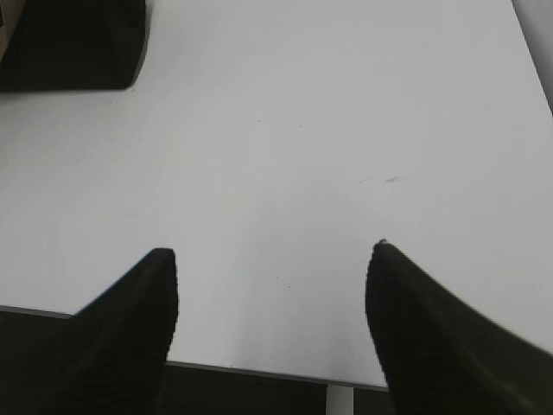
Q: Who's farther from the camera here, the surface at (x=9, y=181) or the surface at (x=250, y=17)?
A: surface at (x=250, y=17)
Q: What depth would a depth sensor at the camera report for the surface at (x=440, y=52) (cm)?
A: 47.0
Q: What's the z-distance of the surface at (x=28, y=363) from the camera (cm)?
A: 6.8
Q: Which of the surface at (x=320, y=256) and the surface at (x=370, y=145) is the camera farther from?
A: surface at (x=370, y=145)
Q: Not the pixel distance, the real one: how far is the surface at (x=440, y=52) from the surface at (x=28, y=363) (cm)?
A: 49.2
Q: If I'm looking through this camera, how far away is the surface at (x=292, y=137) (cm)?
A: 40.2
